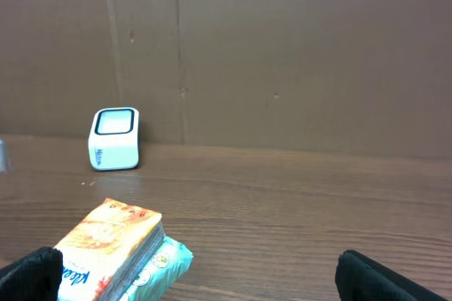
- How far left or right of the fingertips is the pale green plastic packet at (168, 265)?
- left 22 mm
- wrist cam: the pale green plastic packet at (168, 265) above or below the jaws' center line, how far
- down 78 mm
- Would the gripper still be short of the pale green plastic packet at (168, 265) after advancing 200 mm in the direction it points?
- no
